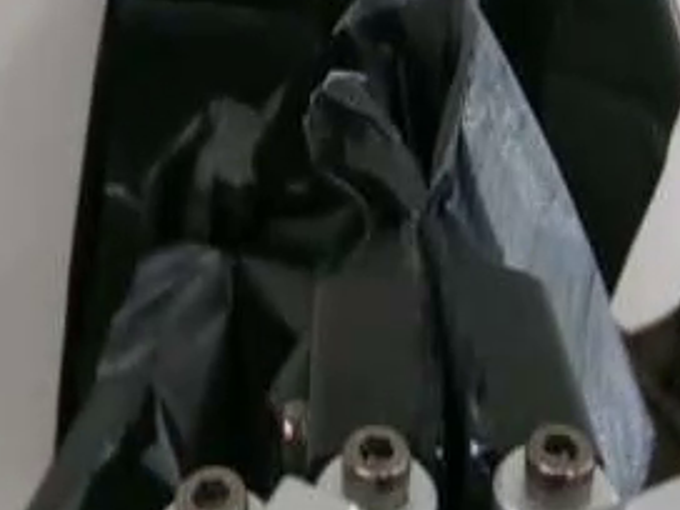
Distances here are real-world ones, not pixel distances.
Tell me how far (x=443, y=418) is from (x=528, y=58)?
0.32 m

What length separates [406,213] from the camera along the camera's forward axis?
0.13m

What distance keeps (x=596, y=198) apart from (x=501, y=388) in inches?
14.33

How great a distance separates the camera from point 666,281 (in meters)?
0.56

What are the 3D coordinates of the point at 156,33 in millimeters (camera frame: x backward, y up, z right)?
(-313, 64, -70)

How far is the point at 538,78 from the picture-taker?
0.40 m

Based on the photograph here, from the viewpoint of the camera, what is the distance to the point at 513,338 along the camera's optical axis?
0.11m

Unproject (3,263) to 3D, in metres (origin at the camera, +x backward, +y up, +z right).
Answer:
(-0.375, -0.003, -0.154)

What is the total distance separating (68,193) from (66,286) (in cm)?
3.7

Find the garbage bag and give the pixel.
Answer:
(453, 146)

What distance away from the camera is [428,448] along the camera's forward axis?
0.09 meters

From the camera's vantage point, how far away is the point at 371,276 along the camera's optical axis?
0.381 feet

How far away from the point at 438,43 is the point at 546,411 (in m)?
0.07

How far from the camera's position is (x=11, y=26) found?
33.5 centimetres

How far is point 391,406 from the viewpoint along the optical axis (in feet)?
0.32
